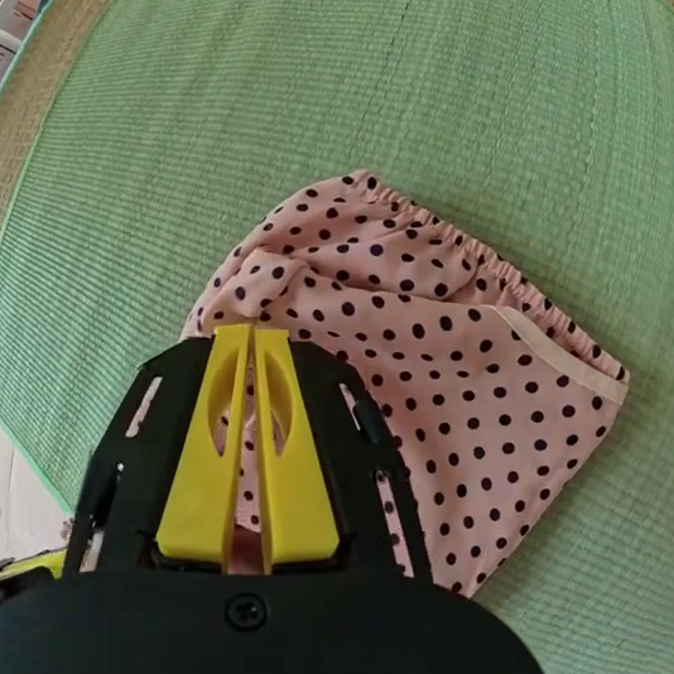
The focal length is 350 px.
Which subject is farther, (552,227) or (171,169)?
(171,169)

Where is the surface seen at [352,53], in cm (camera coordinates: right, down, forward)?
(3.2, -27.5, 28.7)

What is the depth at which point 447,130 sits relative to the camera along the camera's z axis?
270 mm

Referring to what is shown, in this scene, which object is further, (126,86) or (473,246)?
(126,86)

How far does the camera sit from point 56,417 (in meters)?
0.36

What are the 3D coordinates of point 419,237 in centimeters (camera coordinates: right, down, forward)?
(5.9, -6.7, 24.0)

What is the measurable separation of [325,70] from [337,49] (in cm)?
2.9

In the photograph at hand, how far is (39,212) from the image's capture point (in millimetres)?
394

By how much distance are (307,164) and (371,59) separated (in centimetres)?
12.8

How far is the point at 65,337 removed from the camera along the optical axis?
0.37 metres

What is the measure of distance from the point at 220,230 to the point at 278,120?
12.5cm

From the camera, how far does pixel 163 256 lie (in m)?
0.33

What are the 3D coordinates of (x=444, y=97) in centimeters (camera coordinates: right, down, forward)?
(10.5, -20.5, 26.9)

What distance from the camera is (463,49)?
0.26 metres

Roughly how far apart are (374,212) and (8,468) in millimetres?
2503

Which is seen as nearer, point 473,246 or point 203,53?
point 473,246

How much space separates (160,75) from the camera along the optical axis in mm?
343

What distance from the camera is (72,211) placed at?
37.4cm

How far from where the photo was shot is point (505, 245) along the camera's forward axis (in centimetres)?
26.1

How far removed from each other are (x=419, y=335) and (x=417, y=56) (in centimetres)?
26.1

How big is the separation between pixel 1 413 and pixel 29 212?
0.34 metres
